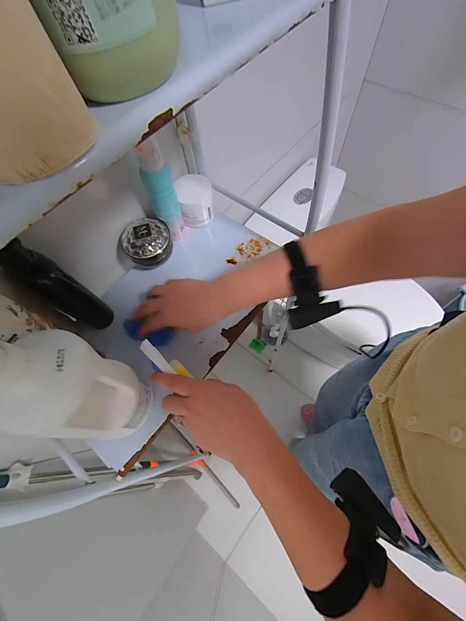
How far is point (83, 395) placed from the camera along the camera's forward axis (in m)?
0.258

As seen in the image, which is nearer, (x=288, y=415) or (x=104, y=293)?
(x=104, y=293)

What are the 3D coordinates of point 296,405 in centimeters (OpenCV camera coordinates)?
(29.1, 43.7, 121.9)

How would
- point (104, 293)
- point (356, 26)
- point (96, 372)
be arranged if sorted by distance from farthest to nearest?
point (356, 26) > point (104, 293) > point (96, 372)

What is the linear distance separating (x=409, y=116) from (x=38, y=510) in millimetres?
1221

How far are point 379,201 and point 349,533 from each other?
121.6 cm

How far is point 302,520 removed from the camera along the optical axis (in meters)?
0.238

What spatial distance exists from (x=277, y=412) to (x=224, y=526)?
0.494 m

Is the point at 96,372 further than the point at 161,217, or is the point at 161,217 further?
the point at 161,217

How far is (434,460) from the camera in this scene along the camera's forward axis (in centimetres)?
24.3

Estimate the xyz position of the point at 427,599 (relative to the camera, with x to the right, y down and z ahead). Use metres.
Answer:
(0.174, 0.258, 0.236)

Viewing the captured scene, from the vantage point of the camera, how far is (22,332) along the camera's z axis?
0.912 feet

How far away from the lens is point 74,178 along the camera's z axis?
5.00 inches

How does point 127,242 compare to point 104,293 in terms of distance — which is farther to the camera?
point 104,293

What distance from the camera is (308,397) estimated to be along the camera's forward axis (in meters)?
1.232

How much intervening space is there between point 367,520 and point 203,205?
0.491m

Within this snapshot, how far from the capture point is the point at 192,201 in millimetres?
467

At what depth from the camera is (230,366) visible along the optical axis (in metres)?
1.244

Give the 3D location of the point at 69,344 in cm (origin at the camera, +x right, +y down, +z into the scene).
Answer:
(-15.4, 3.2, 24.8)

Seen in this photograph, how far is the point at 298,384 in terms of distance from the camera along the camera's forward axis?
125.2 centimetres

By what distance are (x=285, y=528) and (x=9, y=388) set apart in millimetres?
268

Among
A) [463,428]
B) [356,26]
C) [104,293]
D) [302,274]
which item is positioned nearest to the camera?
[463,428]

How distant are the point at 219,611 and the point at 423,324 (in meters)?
1.022
